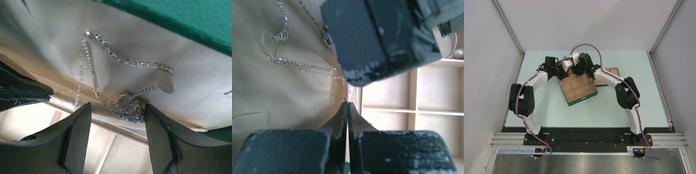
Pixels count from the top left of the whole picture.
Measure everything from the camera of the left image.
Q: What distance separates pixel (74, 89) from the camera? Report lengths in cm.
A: Approximately 16.3 centimeters.
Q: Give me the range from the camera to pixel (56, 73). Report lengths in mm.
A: It's 146 millimeters away.
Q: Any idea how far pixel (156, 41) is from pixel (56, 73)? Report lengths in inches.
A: 3.9 inches or so.
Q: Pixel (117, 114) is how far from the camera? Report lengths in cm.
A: Approximately 14.0 centimeters.
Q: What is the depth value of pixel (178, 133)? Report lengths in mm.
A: 81 millimeters from the camera.
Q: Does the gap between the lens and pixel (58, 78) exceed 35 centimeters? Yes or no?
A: No.
